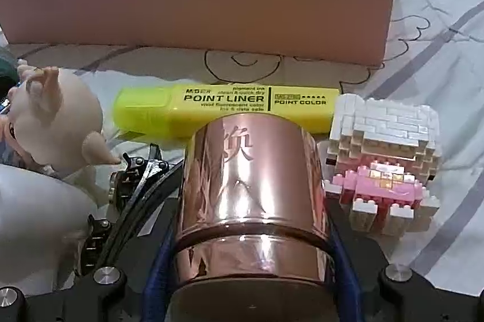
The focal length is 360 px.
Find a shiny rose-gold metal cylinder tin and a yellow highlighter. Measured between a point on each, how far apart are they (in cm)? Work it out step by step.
Shiny rose-gold metal cylinder tin: pixel (251, 258), depth ≈ 7.6 cm
Yellow highlighter: pixel (175, 111), depth ≈ 14.4 cm
Offset in the image plane ≈ 4.7 cm
Depth offset = 14.4 − 7.6 = 6.8 cm
Distance = √(offset in the image plane² + depth offset²) = √(4.7² + 6.8²) = 8.3 cm
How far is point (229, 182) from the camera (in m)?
0.091
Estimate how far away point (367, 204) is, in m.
0.101
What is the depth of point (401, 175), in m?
0.105
